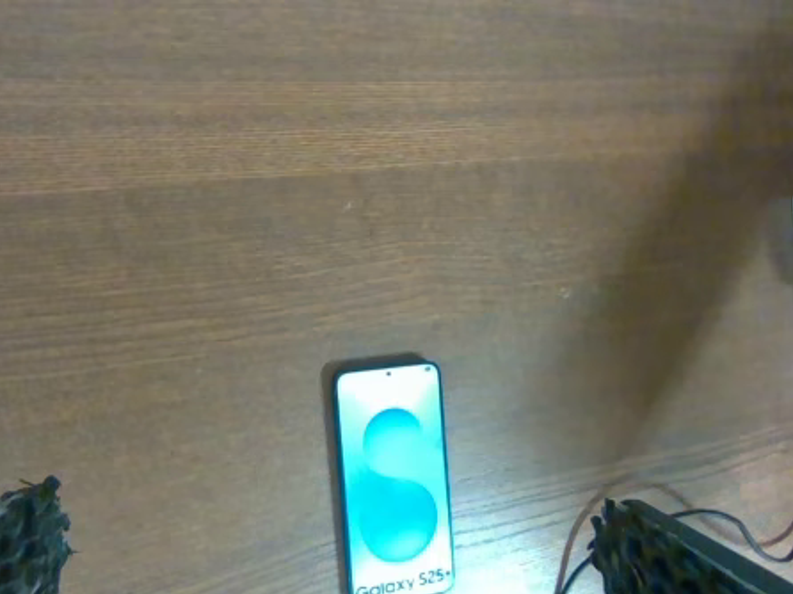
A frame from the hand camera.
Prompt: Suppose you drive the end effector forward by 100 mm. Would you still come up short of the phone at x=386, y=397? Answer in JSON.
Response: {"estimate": true}

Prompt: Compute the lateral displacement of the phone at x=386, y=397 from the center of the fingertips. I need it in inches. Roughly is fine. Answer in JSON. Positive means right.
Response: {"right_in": 1}

